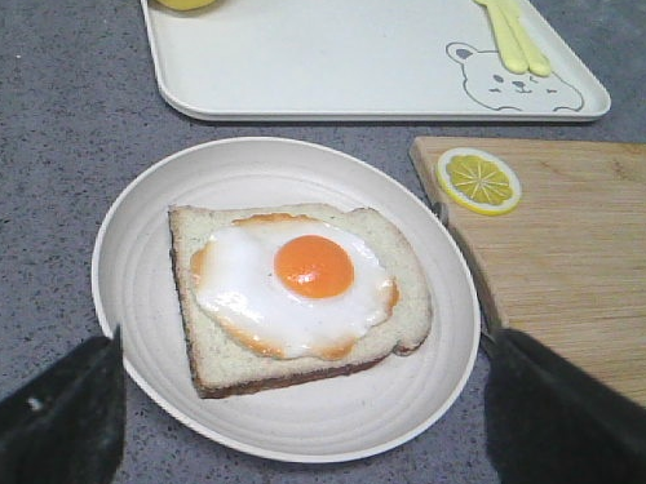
the plate @ (133,266) distance from lens = 325 millimeters
the spot at (607,258) distance from lens = 421 millimeters
the spot at (633,408) distance from lens = 83 millimeters
the spot at (535,96) distance from lens = 553 millimeters
the spot at (405,9) distance from lens = 597 millimeters
the spot at (287,0) distance from lens = 548 millimeters
